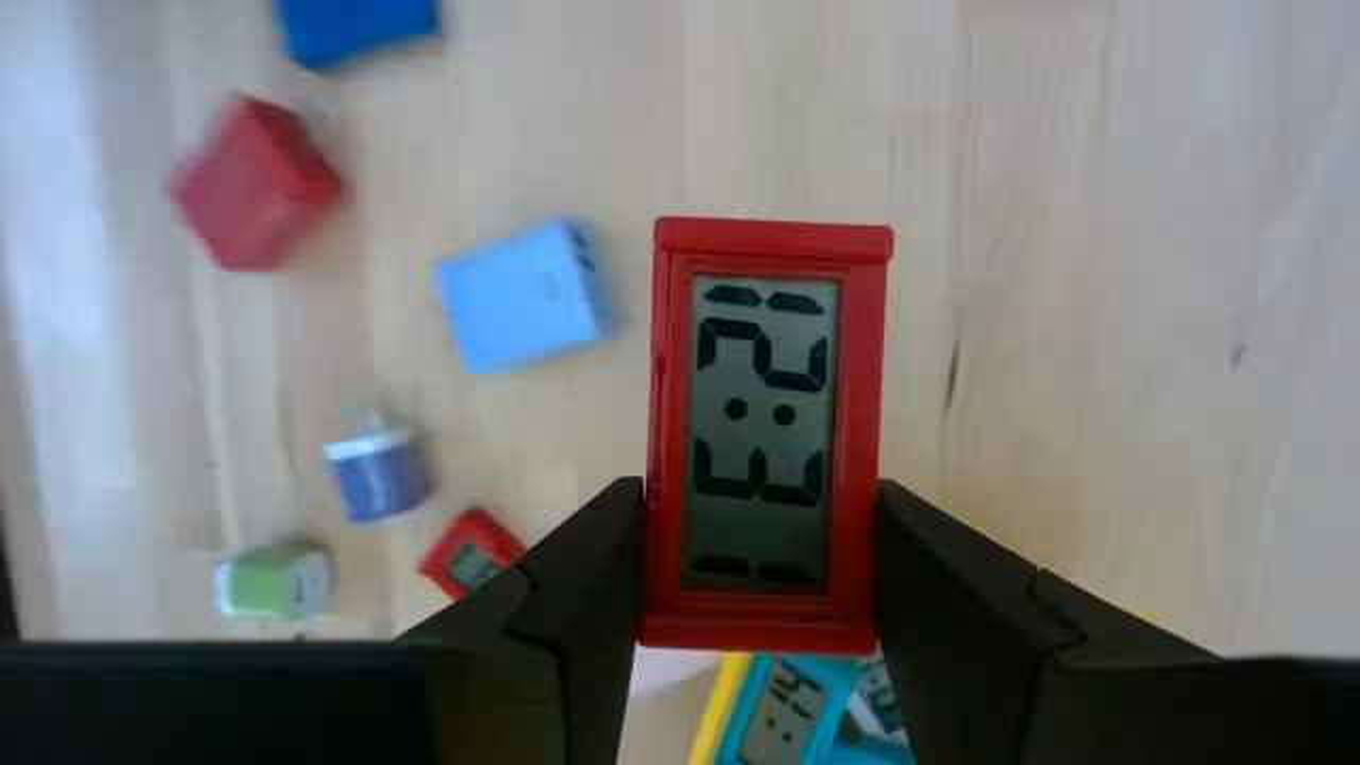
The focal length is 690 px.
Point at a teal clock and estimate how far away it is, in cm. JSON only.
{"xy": [785, 715], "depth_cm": 23.8}
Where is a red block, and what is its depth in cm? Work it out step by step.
Location: (251, 181)
Edges: (201, 238), (309, 130)
Apparent size = √((309 - 201)² + (238 - 130)²) = 153 px
Actual size ≈ 6.3 cm
Distance from the camera = focal length · actual size / apparent size = 690 · 6.3 / 153 = 28.4 cm
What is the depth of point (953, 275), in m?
0.242
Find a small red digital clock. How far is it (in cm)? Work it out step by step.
Location: (770, 426)
Edges: (757, 650), (773, 221)
Apparent size = √((773 - 757)² + (650 - 221)²) = 429 px
Actual size ≈ 6.1 cm
Distance from the camera = focal length · actual size / apparent size = 690 · 6.1 / 429 = 9.8 cm
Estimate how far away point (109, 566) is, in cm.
35.2
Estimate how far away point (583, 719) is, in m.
0.068
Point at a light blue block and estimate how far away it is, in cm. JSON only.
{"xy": [521, 296], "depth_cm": 25.2}
